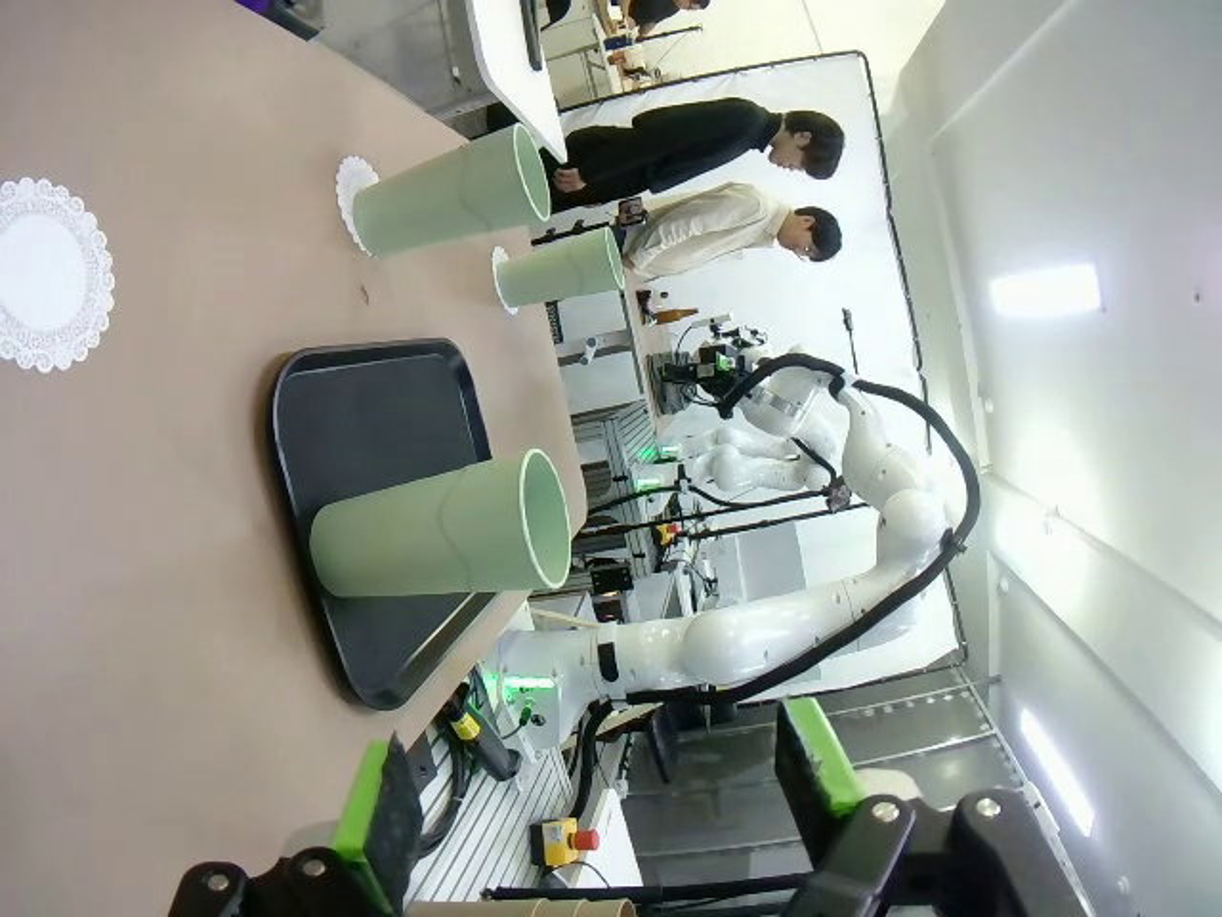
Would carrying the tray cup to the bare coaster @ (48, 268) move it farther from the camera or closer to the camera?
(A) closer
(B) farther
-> A
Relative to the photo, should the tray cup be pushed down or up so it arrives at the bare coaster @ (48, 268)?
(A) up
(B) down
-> A
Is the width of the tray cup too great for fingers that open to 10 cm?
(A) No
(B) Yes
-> A
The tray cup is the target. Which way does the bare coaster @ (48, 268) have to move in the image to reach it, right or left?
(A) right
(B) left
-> A
